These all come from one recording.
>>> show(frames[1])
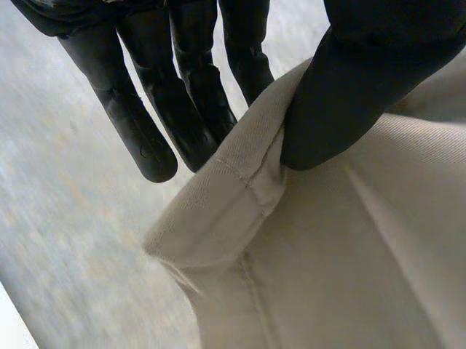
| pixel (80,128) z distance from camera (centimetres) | 71.0 |
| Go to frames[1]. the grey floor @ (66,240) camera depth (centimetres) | 65.6 |
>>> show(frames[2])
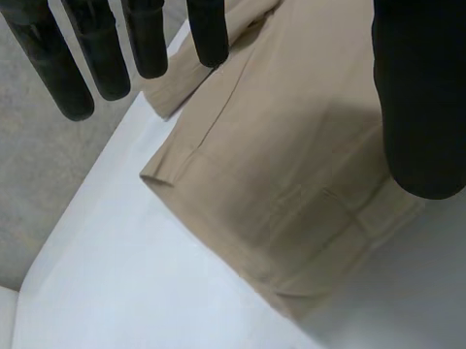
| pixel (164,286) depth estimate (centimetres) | 25.9 |
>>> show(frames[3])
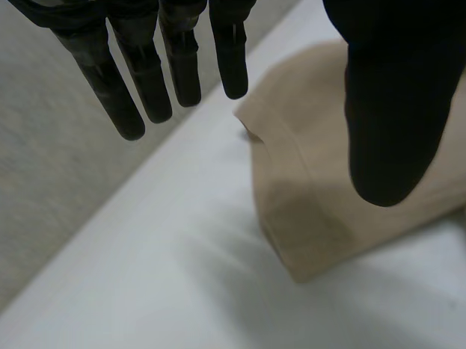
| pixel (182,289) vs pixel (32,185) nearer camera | pixel (182,289) |
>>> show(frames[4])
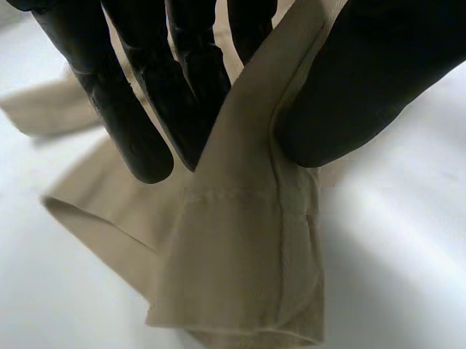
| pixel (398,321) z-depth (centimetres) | 15.6 |
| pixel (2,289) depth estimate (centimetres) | 21.6 |
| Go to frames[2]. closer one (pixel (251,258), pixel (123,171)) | pixel (251,258) |
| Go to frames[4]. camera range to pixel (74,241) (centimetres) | 22.4 |
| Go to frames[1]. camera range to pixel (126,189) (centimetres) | 69.9 |
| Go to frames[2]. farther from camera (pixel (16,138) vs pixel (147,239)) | pixel (16,138) |
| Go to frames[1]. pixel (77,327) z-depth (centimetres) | 62.6 |
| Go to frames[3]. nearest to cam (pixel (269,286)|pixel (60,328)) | pixel (269,286) |
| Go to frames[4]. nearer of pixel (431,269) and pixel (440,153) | pixel (431,269) |
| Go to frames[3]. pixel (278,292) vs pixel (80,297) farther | pixel (80,297) |
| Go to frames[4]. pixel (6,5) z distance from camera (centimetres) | 66.9 |
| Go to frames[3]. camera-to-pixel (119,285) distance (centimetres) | 32.3 |
